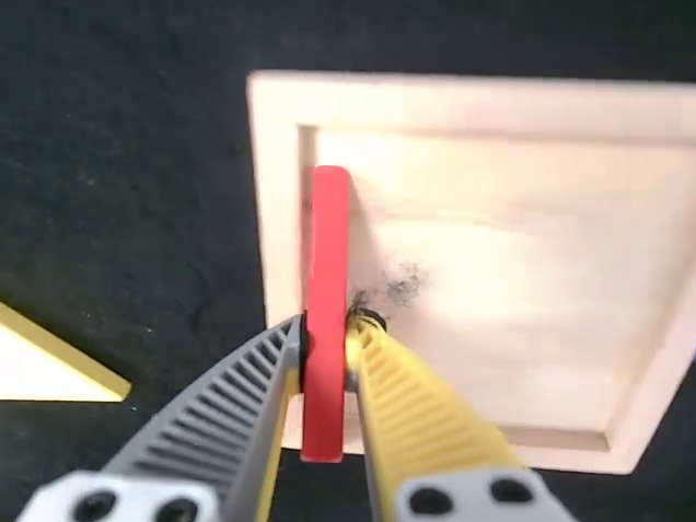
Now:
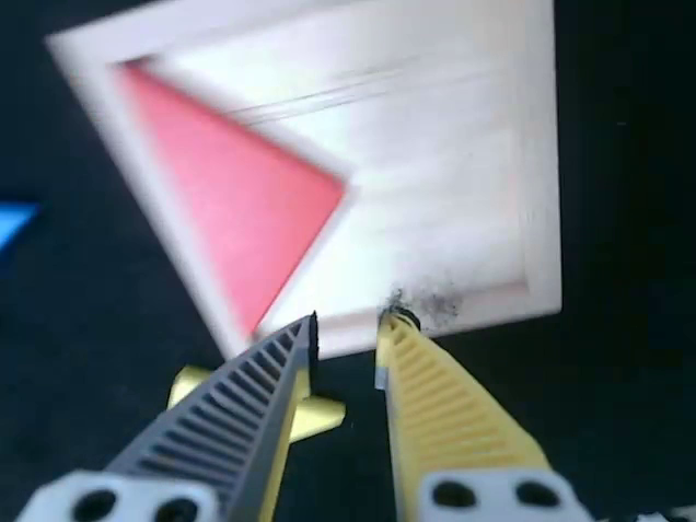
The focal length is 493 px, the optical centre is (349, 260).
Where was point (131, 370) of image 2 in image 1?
out of view
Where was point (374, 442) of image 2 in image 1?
hidden
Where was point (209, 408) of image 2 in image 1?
on the gripper
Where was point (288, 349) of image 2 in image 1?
on the gripper
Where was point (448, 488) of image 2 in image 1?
on the gripper
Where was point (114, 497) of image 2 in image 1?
on the gripper
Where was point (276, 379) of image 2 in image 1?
on the gripper
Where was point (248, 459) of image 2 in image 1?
on the gripper
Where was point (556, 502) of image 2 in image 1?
on the gripper
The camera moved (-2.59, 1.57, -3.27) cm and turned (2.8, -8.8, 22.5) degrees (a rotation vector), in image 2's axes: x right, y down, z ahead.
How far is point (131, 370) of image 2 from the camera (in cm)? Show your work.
Same point in image 1: out of view, so can't triangulate
Depth ≈ 20.5 cm
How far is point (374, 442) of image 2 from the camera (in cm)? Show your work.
Same point in image 1: hidden, so can't triangulate
Depth ≈ 22.0 cm
